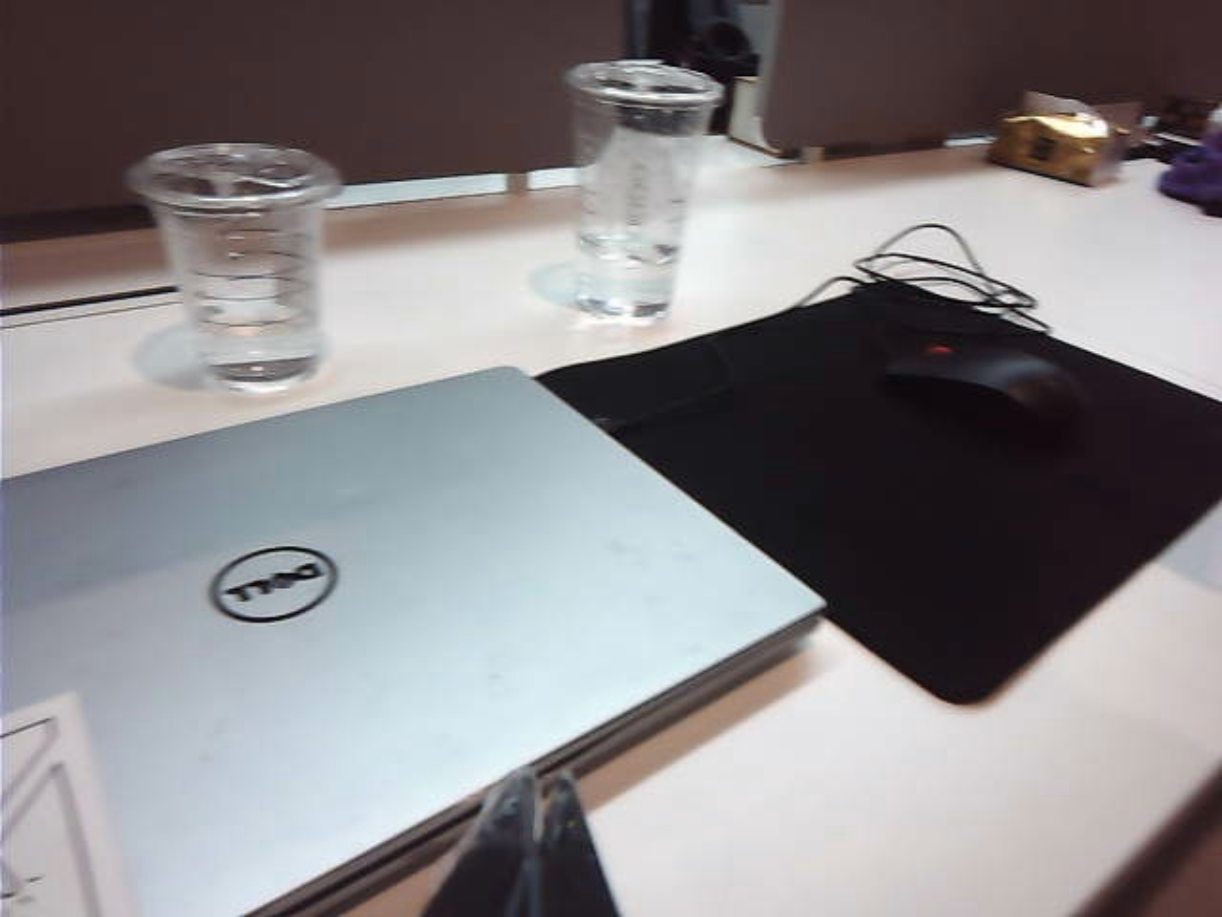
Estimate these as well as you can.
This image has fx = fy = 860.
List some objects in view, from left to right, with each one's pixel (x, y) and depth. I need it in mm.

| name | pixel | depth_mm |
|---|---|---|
| white paper sheet | [60, 853] | 214 |
| clear plastic cup | [239, 224] | 409 |
| silver Dell laptop | [298, 652] | 277 |
| clear plastic cup | [640, 127] | 505 |
| black mouse pad | [953, 549] | 384 |
| black computer mouse | [1024, 394] | 471 |
| gold tissue pack | [1051, 136] | 1093 |

